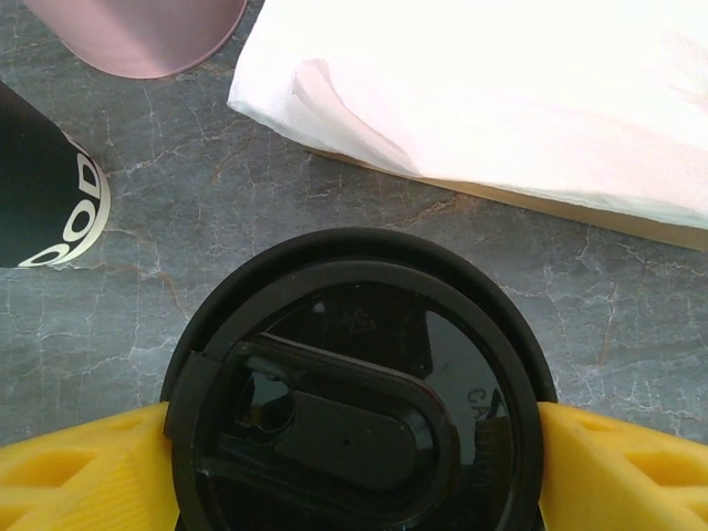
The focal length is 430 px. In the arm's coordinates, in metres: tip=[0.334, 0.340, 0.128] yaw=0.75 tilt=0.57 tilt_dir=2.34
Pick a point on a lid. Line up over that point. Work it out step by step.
Lid: pixel (356, 382)
Going straight down, the gripper lands at: (360, 424)
Error right in the picture ≈ -0.001 m
Error up in the picture ≈ 0.011 m
Picture right, in the arm's axes = (cos(yaw), sin(yaw)) = (cos(0.75), sin(0.75)) = (0.732, 0.682)
Picture up, in the arm's axes = (-sin(yaw), cos(yaw)) = (-0.682, 0.732)
Move = error right × picture right + error up × picture up = -0.001 × (0.732, 0.682) + 0.011 × (-0.682, 0.732) = (-0.008, 0.007) m
Target = tip + move = (0.334, 0.340) + (-0.008, 0.007) = (0.326, 0.347) m
Distance to move = √((-0.008)² + 0.007²) = 0.011 m
Lined up before the move (within 0.02 m)? 0.011 < 0.02, so yes
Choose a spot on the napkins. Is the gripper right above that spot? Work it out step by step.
Napkins: pixel (498, 100)
Going straight down, the gripper lands at: (360, 424)
Error right in the picture ≈ 0.051 m
Error up in the picture ≈ 0.103 m
Picture right, in the arm's axes = (cos(yaw), sin(yaw)) = (cos(0.75), sin(0.75)) = (0.732, 0.682)
Picture up, in the arm's axes = (-sin(yaw), cos(yaw)) = (-0.682, 0.732)
Move = error right × picture right + error up × picture up = 0.051 × (0.732, 0.682) + 0.103 × (-0.682, 0.732) = (-0.033, 0.110) m
Target = tip + move = (0.334, 0.340) + (-0.033, 0.110) = (0.301, 0.450) m
Distance to move = √((-0.033)² + 0.110²) = 0.115 m
Lined up (within 0.02 m)? 0.115 ≥ 0.02, so no
